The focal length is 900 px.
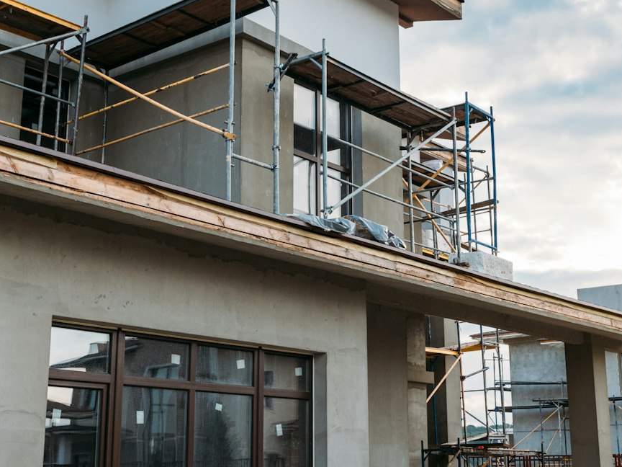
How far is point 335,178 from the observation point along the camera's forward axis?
1434cm

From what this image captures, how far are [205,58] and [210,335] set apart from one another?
204 inches

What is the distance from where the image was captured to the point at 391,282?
10612 mm

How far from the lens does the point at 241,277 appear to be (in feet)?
30.8

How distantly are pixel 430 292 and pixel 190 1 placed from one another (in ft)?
16.1

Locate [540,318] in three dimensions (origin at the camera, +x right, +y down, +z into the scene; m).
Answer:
(3.26, 1.21, 13.14)

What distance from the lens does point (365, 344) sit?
11082mm

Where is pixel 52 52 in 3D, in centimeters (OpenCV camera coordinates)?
(-366, -255, 1250)

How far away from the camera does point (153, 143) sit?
42.1 ft

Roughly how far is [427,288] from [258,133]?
3299 millimetres

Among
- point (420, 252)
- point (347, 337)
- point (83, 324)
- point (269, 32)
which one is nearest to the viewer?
point (83, 324)

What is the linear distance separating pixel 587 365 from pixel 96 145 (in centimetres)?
848

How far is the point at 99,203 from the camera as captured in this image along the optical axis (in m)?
7.19

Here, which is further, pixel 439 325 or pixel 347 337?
pixel 439 325

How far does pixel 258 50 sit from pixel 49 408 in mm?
6716

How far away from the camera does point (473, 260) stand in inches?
532

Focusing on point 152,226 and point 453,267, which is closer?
point 152,226

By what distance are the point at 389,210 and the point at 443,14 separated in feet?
13.4

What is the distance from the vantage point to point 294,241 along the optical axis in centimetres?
909

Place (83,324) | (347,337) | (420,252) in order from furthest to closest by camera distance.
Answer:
(420,252) → (347,337) → (83,324)

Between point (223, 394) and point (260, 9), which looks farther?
point (260, 9)

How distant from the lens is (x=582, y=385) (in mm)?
14816

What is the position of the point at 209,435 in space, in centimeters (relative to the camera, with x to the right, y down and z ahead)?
(-102, 200, 895)
